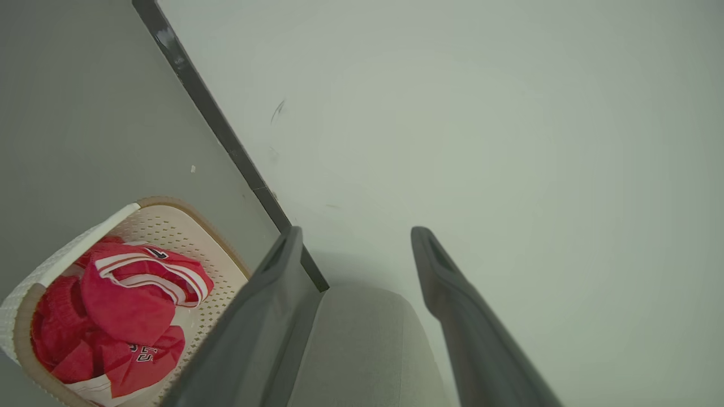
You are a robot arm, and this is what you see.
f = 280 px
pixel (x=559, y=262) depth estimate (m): 0.666
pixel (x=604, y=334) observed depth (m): 0.800
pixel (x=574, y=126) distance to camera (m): 0.475
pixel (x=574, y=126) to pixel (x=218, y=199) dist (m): 0.712
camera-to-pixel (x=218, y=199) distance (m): 0.596
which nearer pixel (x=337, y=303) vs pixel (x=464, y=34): pixel (x=464, y=34)
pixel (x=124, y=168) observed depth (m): 0.426
